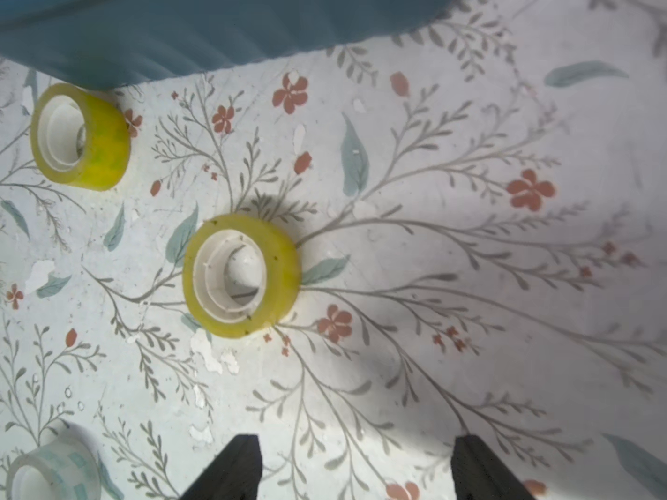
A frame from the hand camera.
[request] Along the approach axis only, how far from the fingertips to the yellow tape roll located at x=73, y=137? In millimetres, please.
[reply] 123
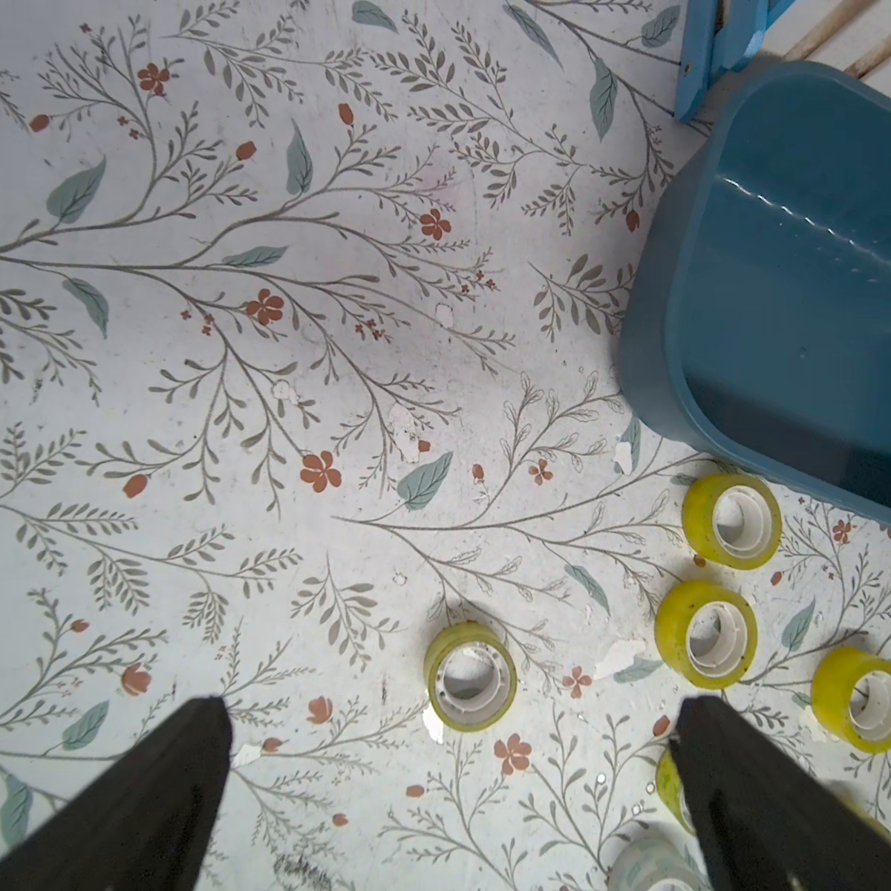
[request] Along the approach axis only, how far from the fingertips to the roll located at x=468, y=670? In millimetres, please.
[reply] 111
